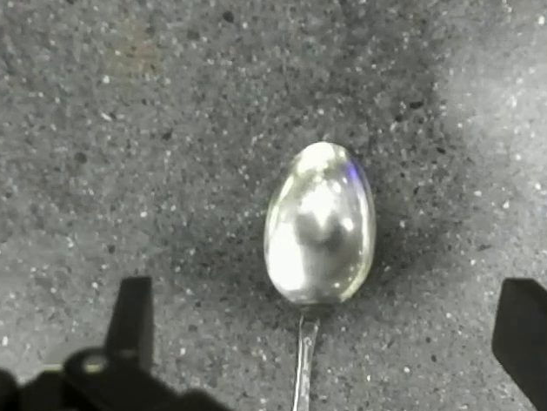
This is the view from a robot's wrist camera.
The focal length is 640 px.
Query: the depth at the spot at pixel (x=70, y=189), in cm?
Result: 21.6
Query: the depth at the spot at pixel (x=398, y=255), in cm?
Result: 23.5
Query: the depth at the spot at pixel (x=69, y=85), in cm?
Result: 20.6
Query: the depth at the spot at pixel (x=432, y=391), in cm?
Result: 25.5
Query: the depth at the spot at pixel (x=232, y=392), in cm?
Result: 24.8
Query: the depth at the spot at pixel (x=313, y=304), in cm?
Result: 23.4
